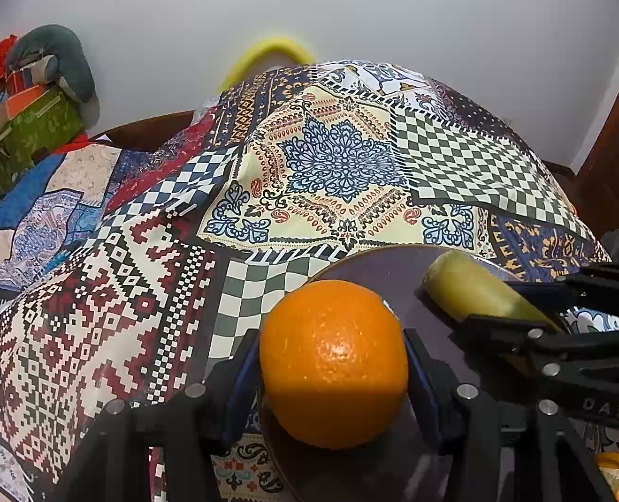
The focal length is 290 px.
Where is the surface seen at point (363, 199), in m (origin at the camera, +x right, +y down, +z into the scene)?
(0.044, -0.042, 0.230)

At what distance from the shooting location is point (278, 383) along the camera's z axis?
83mm

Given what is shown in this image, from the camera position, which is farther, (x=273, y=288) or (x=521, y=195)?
(x=521, y=195)

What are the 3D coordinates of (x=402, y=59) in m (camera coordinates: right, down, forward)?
(0.393, -0.867, 1.034)

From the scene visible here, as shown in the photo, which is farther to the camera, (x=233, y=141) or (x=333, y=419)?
(x=233, y=141)

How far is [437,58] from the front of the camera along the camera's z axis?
3.329ft

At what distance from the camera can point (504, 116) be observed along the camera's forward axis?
1234mm

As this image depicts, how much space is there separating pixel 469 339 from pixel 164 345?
0.169 metres

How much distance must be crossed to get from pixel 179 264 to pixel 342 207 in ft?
0.425

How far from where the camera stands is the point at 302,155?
281 mm

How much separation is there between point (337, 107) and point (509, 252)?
25.2cm

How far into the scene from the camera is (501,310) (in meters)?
0.130

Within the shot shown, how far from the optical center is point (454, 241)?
0.211m

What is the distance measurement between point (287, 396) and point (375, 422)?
0.100 ft

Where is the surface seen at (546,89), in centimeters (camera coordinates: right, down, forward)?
(133.5, -96.9, 103.3)

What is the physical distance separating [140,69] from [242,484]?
1.441 metres

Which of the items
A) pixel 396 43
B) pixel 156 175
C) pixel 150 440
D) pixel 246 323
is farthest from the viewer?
pixel 396 43

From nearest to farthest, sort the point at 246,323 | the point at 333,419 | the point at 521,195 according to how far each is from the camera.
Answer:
1. the point at 333,419
2. the point at 246,323
3. the point at 521,195

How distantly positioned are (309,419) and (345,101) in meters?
0.346

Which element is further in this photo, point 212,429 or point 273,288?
point 273,288

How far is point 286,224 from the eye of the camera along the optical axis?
0.224 m

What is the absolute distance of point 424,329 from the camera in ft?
0.502

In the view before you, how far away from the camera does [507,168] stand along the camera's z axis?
11.70 inches
